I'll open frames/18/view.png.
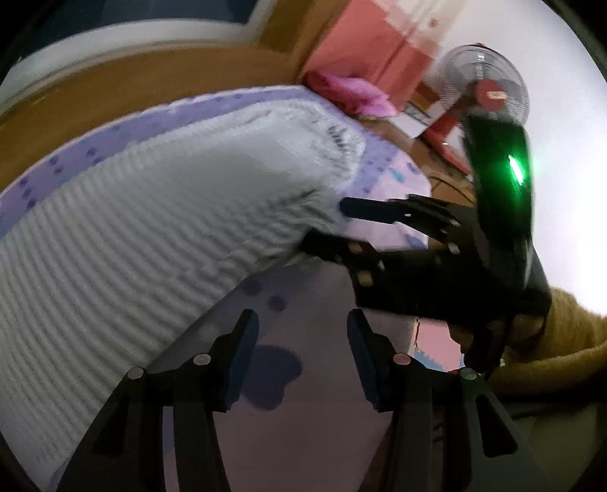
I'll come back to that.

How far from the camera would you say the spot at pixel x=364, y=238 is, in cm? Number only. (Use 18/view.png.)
23.3
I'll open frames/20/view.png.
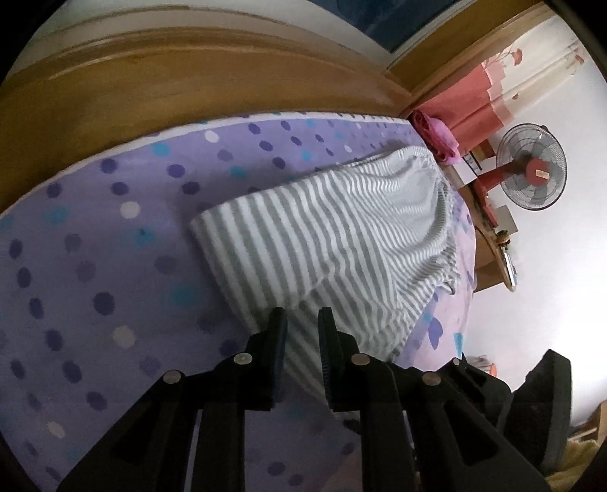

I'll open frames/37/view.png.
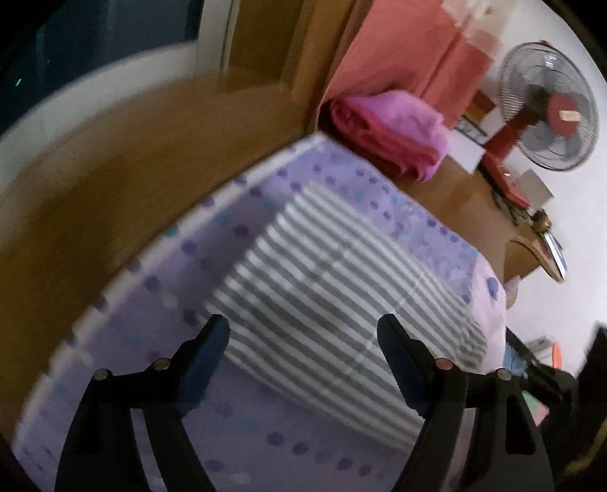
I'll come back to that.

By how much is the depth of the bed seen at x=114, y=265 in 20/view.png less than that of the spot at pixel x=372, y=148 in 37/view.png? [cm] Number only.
21.4
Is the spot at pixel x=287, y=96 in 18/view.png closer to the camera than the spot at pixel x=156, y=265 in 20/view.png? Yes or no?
No.
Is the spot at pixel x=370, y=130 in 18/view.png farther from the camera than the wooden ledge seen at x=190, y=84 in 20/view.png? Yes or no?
Yes.
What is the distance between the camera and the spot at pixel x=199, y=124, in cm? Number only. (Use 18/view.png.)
22.6
